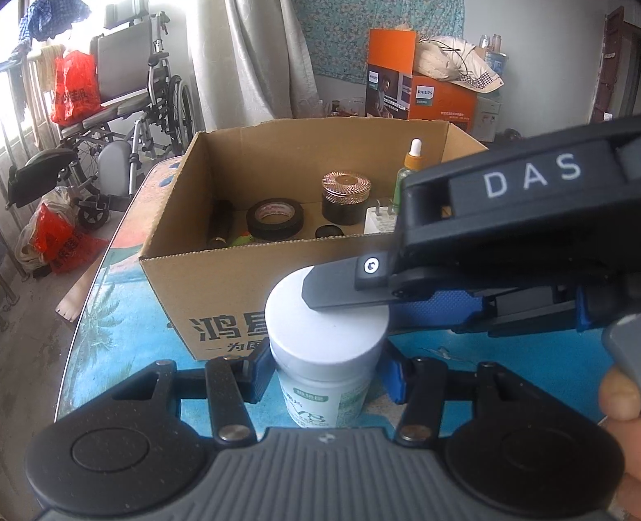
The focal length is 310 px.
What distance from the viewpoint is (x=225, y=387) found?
0.079 m

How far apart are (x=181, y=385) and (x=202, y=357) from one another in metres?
0.152

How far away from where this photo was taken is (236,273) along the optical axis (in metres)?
0.166

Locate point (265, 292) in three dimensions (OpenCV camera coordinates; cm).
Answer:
(-3.3, 1.9, 18.1)

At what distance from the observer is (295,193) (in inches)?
15.05

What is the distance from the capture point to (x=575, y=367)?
0.211 meters

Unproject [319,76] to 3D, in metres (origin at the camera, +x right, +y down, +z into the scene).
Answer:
(-0.010, -1.206, 1.751)

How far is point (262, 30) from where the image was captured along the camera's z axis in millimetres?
953

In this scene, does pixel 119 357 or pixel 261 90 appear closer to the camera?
pixel 119 357

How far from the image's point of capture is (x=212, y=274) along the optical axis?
164 mm

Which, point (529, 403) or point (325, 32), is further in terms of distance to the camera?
point (325, 32)

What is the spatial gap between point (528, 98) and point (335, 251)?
3005 millimetres

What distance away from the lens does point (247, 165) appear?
0.346 metres

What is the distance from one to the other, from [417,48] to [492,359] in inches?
55.36

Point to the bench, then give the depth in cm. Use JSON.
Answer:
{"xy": [118, 333], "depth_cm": 24.3}

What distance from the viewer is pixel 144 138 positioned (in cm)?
96.6

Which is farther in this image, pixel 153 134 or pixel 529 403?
pixel 153 134

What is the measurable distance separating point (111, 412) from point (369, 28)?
220.5 cm

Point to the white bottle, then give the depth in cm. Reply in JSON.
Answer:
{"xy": [323, 341], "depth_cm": 10.4}

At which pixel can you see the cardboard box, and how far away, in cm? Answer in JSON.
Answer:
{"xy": [224, 296], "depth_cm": 17.8}
